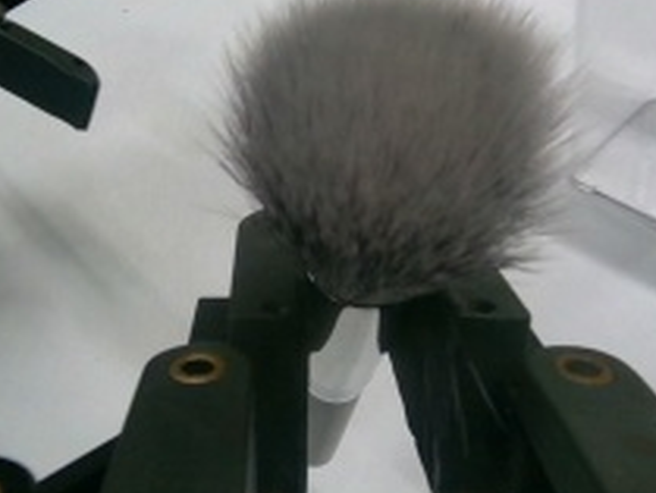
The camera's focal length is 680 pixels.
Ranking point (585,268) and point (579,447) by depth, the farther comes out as point (585,268).
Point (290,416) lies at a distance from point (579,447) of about 31 millimeters.
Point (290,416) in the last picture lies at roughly 79 millimeters from the camera.
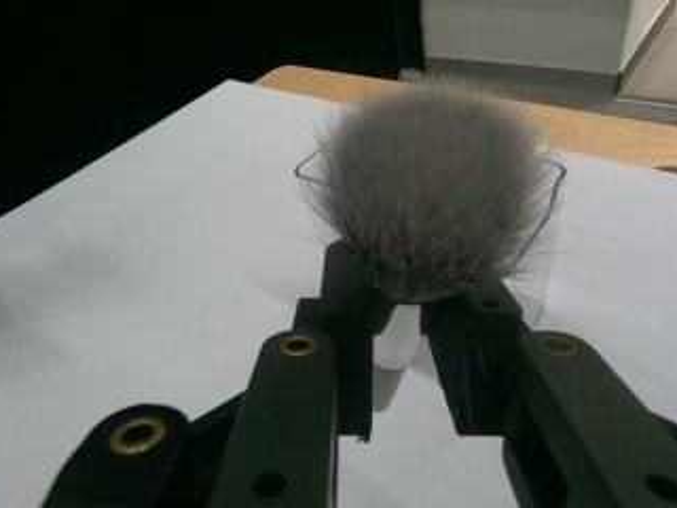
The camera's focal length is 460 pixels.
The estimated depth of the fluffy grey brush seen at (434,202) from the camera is 74 millimeters.
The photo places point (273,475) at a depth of 50 millimeters.
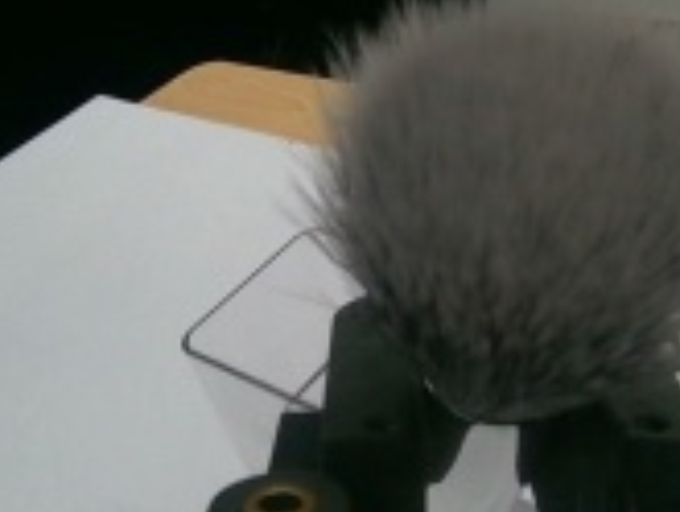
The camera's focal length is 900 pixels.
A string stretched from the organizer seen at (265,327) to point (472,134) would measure 207 millimeters.
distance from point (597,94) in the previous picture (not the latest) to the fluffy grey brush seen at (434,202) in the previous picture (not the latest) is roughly 1847 millimeters
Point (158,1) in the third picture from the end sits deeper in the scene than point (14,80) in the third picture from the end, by 196 millimeters.
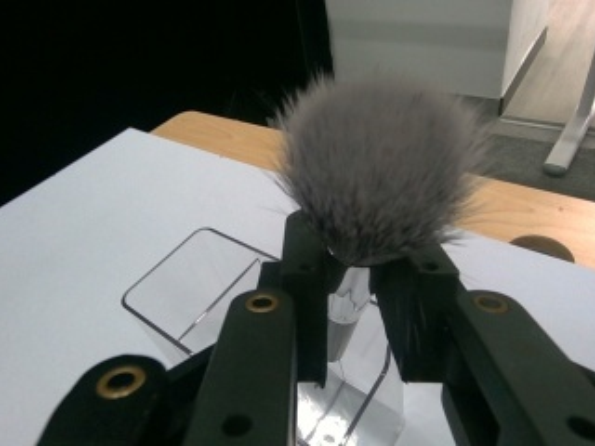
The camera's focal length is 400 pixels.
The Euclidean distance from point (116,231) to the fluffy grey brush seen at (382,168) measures 399 millimeters.
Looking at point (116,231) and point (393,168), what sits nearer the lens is point (393,168).
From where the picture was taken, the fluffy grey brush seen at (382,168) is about 73 millimeters away.
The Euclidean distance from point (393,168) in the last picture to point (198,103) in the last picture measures 1310 millimeters.
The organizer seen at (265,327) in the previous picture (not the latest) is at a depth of 277 millimeters.
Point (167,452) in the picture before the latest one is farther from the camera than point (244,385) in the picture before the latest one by 129 millimeters.
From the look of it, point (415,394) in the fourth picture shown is 238 millimeters from the camera.
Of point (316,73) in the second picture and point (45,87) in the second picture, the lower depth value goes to point (316,73) in the second picture.
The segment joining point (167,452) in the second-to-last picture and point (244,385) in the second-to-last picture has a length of 144 millimeters.
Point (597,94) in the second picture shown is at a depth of 1586 millimeters.
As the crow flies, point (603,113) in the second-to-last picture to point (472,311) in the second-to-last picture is 20 millimeters.
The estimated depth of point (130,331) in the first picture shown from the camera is 270 millimeters.
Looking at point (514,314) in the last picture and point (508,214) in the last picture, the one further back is point (508,214) in the last picture.
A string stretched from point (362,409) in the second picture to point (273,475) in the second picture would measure 31 millimeters.
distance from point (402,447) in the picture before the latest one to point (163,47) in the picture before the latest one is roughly 1291 millimeters
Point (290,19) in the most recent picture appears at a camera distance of 1288 millimeters.
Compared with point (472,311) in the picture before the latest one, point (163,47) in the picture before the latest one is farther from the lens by 1230 millimeters.
